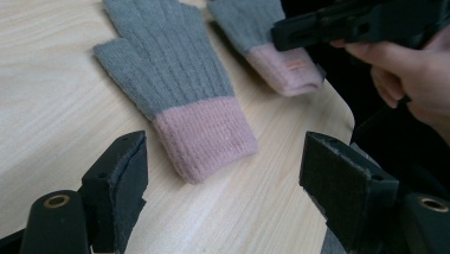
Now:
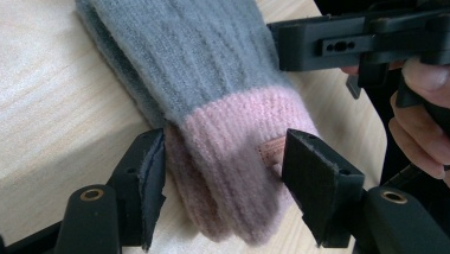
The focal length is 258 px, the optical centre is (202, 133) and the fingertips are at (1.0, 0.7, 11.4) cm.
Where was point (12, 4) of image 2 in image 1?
[59, 57]
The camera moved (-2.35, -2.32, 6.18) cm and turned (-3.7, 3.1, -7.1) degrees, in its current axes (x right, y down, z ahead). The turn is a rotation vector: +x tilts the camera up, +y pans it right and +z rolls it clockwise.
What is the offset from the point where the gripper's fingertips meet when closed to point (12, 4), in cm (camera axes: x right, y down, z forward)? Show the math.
Same point in image 1: (59, 57)
Lens distortion: small
With the camera's turn undone = (59, 57) rotated by (3.7, -3.1, 7.1) degrees = (49, 17)
Parallax in x = 49 - 12 = 37 px
Pixels from centre = 49 - 202 = -153 px
Depth = (focal length * move right - pixels from centre * move ahead) / parallax = (258 * (-2.35) - (-153) * 6.18) / 37 = (-606.3 - (-945.54)) / 37 = 339.24 / 37 = 9.2 cm
Right of the camera = (x - centre x) * depth / focal length = (12 - 202) * 9.2 / 258 = -6.8 cm
Down from the camera = (y - centre y) * depth / focal length = (4 - 133) * 9.2 / 258 = -4.6 cm
Offset = (right, down, depth) - fingertips = (-6.8, -4.6, 9.2) - (1.0, 0.7, 11.4) = (-7.8, -5.3, -2.2) cm
Would the fingertips close on that exact spot? no
